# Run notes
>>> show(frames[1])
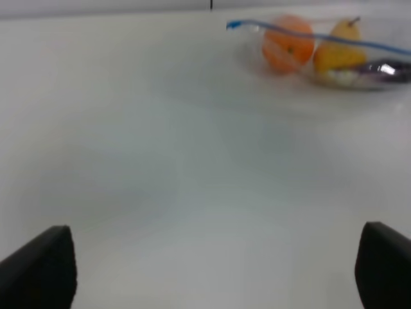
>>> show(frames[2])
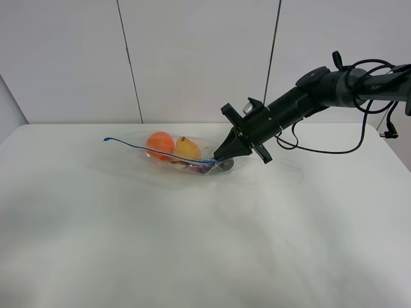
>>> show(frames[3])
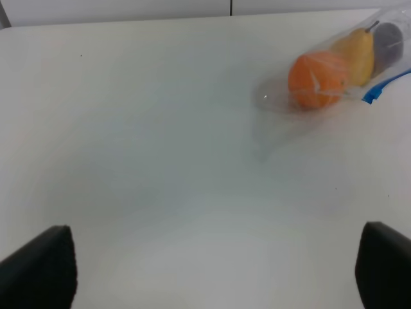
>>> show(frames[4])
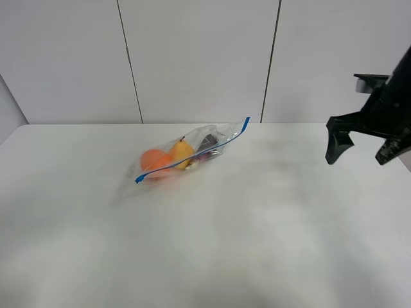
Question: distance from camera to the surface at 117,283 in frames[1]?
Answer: approx. 331 mm

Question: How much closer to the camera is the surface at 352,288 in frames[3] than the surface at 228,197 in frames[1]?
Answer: 65 mm

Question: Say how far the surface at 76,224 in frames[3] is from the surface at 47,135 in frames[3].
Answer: approx. 140 mm

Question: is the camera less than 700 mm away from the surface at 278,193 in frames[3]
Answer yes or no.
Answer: yes

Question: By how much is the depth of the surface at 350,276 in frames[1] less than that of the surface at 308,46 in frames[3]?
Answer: 245 mm

